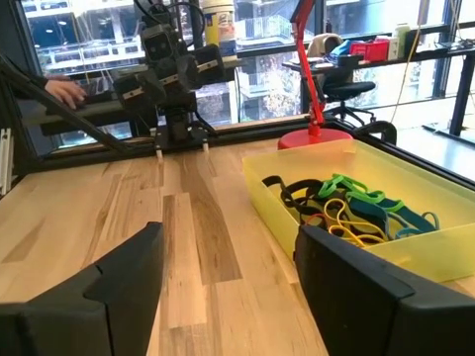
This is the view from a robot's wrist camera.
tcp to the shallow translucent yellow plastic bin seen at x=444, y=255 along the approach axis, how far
144 mm ahead.
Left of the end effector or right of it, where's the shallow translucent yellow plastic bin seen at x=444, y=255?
Right for the shallow translucent yellow plastic bin seen at x=444, y=255.
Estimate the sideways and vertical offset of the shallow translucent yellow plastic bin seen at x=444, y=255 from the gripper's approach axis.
In the gripper frame, pointing the fingers straight at the shallow translucent yellow plastic bin seen at x=444, y=255 calls for a shift of 201 mm right and 104 mm down.
